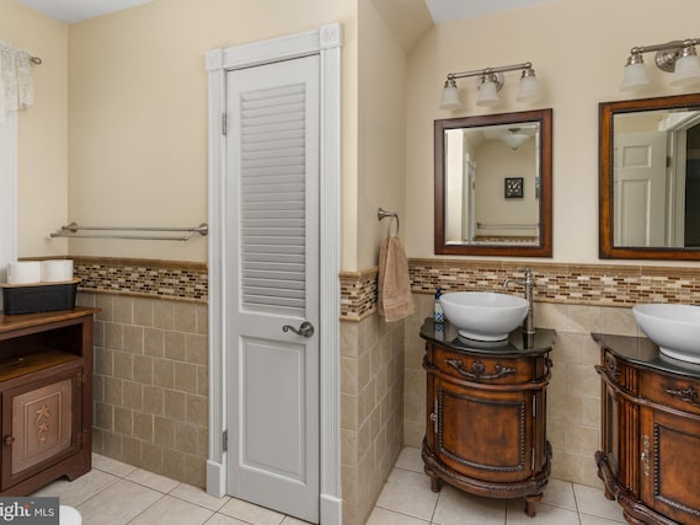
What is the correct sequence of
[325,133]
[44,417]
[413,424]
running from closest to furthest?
[325,133] < [44,417] < [413,424]

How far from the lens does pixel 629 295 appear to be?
1895 millimetres

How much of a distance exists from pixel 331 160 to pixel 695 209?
167 centimetres

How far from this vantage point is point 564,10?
1.98 m

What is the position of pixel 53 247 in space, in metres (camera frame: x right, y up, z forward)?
(-1.69, 0.08, 2.38)

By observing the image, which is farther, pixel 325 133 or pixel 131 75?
pixel 131 75

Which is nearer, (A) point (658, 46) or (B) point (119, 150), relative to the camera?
(A) point (658, 46)

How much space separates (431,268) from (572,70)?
123 centimetres

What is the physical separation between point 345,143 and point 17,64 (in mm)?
1795

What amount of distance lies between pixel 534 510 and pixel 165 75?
2.75 metres

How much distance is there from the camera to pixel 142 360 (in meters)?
2.21

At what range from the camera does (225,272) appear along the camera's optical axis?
1.95 meters

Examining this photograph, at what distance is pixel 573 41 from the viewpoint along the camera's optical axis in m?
1.96

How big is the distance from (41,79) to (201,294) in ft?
4.97

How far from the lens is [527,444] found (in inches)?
68.2

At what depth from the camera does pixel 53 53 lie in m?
2.33

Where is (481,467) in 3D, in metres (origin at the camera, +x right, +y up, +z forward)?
(0.59, -0.92, 1.78)

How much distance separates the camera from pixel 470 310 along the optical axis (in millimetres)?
1759

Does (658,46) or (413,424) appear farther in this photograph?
(413,424)

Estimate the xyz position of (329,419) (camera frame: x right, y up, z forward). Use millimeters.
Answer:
(-88, -682, 1753)

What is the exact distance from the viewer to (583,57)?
76.7 inches

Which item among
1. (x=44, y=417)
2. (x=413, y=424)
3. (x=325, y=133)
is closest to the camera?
(x=325, y=133)

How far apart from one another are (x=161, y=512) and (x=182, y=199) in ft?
4.85
